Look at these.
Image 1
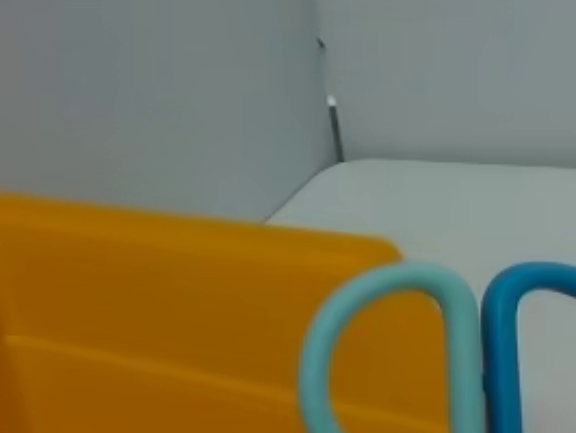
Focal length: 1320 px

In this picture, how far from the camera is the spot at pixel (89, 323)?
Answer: 19.5 inches.
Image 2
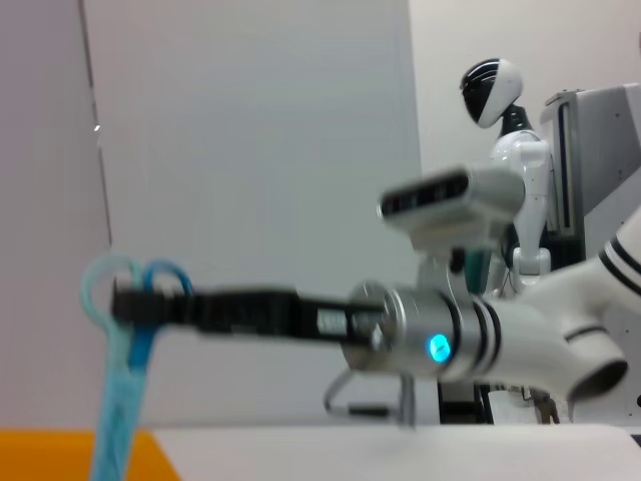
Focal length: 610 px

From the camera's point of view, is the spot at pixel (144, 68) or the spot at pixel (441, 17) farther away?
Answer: The spot at pixel (441, 17).
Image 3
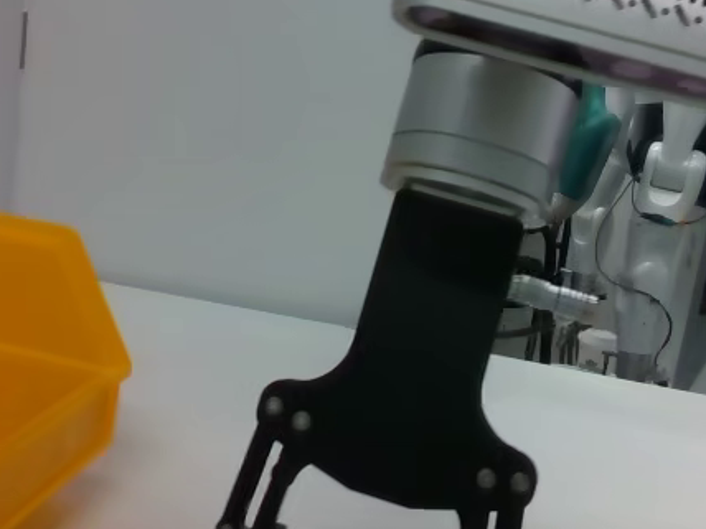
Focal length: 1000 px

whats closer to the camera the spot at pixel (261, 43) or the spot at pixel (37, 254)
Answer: The spot at pixel (37, 254).
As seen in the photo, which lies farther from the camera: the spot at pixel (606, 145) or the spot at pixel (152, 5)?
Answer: The spot at pixel (606, 145).
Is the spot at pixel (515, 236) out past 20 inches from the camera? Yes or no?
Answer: No.
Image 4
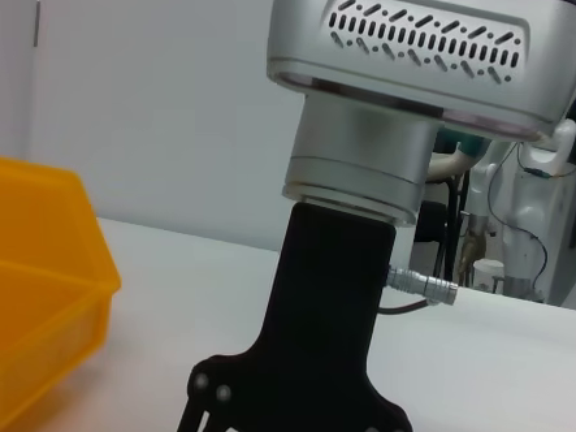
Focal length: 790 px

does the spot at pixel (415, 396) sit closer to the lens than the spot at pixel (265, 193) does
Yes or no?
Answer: Yes.
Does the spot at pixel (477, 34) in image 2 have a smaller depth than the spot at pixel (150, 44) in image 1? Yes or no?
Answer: No.
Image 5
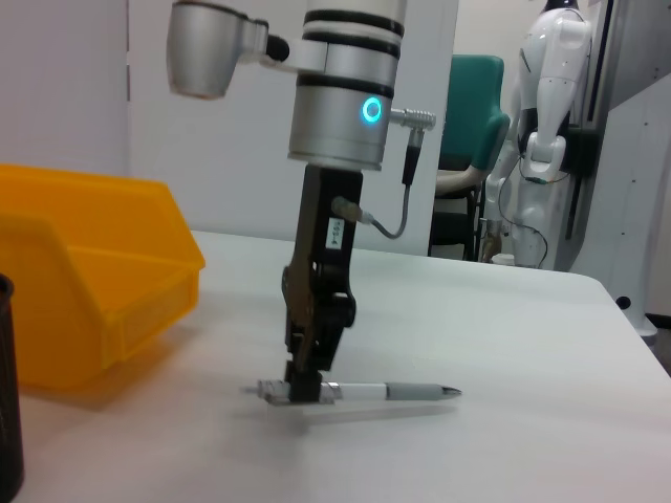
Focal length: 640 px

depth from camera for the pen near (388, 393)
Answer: 16.2 inches.
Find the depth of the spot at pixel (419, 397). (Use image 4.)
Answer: 20.4 inches.
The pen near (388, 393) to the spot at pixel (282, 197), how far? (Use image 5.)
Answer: 17.9 inches.
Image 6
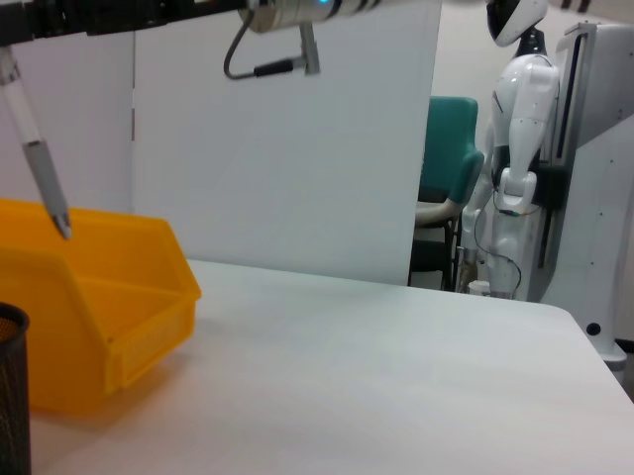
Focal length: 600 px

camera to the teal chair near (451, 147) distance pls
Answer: 69.6 inches.
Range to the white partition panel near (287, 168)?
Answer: 32.2 inches.
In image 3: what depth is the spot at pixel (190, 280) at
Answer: 31.6 inches.
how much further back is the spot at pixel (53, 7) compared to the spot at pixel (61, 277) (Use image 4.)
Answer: 12.0 inches.
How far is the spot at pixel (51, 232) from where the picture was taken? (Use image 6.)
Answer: 20.9 inches.
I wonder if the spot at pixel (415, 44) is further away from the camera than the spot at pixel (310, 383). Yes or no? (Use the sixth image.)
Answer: Yes.
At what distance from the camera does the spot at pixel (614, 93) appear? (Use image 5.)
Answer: 73.2 inches.
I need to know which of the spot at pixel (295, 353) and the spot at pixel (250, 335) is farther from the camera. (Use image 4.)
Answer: The spot at pixel (250, 335).
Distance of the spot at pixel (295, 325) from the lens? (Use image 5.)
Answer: 14.2 inches.
